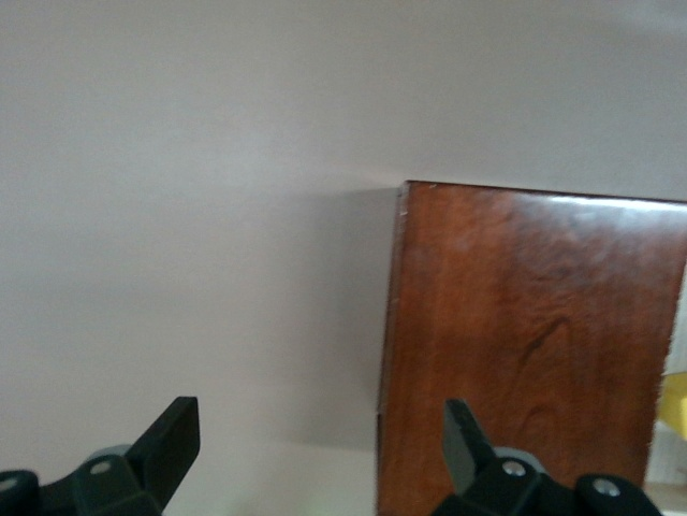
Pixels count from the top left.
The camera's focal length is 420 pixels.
### what depth is the box located at (531, 344) at
Round it.
39 centimetres

### Could you work out how far sideways the hand has to go to line up with the box located at (531, 344)? Round it.
Right 18 centimetres

